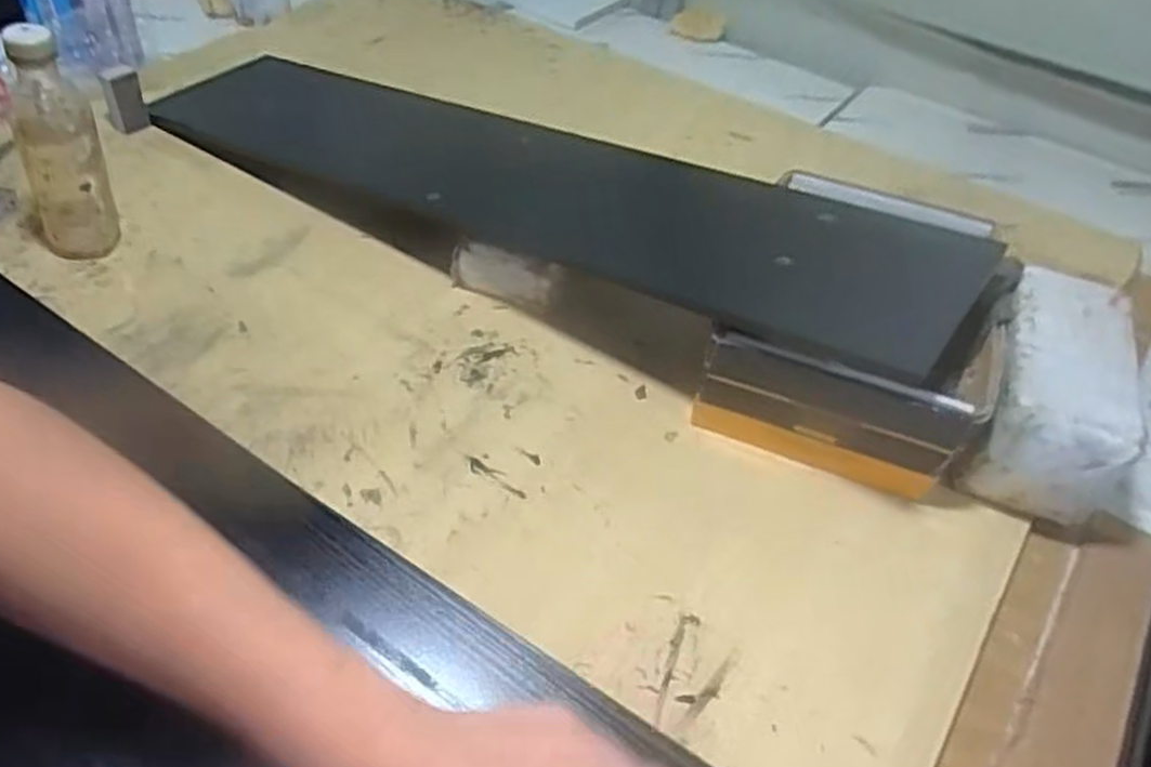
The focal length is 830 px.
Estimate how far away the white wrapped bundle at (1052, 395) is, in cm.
71.3
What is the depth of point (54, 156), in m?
0.762
